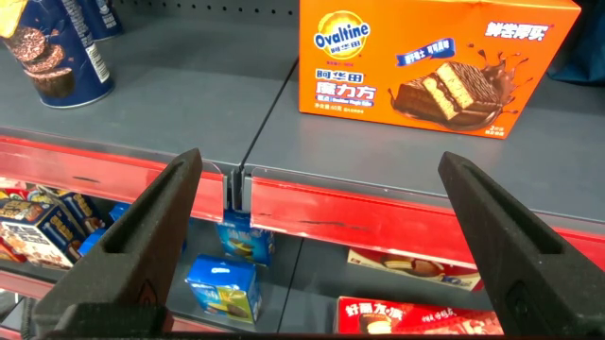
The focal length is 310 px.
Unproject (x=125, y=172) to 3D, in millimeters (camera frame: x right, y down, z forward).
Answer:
(-147, 3, 257)

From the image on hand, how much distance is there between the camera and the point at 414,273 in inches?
23.91

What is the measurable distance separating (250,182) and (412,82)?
156mm

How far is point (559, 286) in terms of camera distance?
0.066 meters

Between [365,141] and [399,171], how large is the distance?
44mm

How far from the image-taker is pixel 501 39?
219 mm

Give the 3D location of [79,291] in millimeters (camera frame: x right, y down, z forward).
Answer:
(-45, 25, 63)

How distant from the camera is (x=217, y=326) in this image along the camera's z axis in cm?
52.4

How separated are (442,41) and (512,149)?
11.2 centimetres

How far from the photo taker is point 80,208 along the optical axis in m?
0.614

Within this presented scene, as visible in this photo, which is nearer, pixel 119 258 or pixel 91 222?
pixel 119 258

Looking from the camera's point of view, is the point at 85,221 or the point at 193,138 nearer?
the point at 193,138

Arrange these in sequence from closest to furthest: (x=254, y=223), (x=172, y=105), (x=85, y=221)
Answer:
(x=254, y=223)
(x=172, y=105)
(x=85, y=221)

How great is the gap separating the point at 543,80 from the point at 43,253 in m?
0.837

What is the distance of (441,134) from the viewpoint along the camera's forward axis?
0.276 meters

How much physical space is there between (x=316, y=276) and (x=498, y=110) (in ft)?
1.534

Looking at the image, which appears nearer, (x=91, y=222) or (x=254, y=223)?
(x=254, y=223)

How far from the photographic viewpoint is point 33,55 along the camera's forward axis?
0.848 ft

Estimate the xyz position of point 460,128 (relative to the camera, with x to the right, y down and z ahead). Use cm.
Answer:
(14.1, -3.5, 27.1)

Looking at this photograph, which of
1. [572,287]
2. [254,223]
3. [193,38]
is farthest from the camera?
[193,38]

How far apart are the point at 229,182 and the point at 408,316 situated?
0.373 meters

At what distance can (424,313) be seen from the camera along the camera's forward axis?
1.525 ft

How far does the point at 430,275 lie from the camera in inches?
23.52
